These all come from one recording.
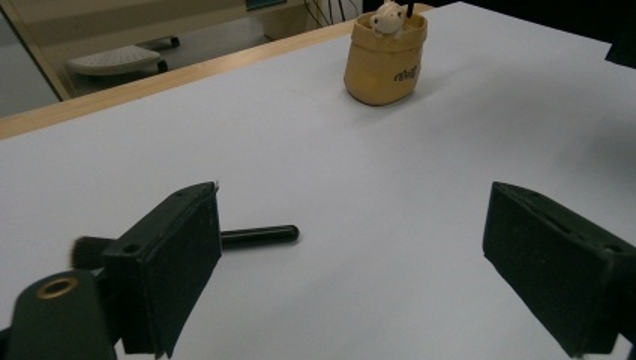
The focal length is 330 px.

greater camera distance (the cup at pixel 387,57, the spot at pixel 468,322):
The cup at pixel 387,57.
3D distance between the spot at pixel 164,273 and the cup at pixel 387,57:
12.0 in.
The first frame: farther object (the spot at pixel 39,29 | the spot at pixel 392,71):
The spot at pixel 39,29.
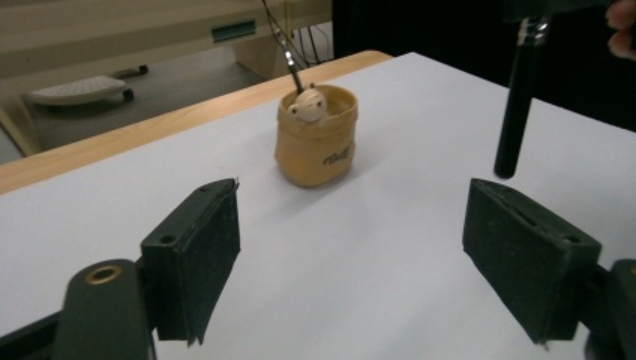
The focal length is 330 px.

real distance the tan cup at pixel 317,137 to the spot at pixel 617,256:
10.8 in.
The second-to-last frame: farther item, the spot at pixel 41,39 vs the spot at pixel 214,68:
The spot at pixel 41,39.
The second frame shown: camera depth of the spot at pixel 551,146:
15.5 in.
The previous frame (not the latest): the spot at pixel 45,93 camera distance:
44.9 in.
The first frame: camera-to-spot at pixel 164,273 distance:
2.6 in.
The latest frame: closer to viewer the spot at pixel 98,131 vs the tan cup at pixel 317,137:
The tan cup at pixel 317,137.
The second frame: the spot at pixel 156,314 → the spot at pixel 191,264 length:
0.5 in.
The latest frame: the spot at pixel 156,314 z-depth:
2.6 in.
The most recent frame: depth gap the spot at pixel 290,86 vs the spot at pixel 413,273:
11.4 in.
